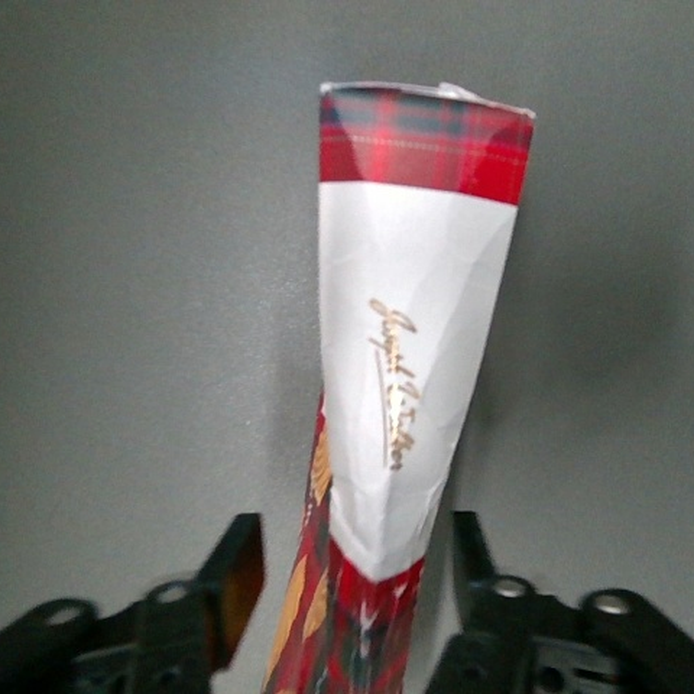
tool-frame up/down offset to the carton at (409, 391):
Up 5cm
the carton at (409, 391) lateral side:
Right
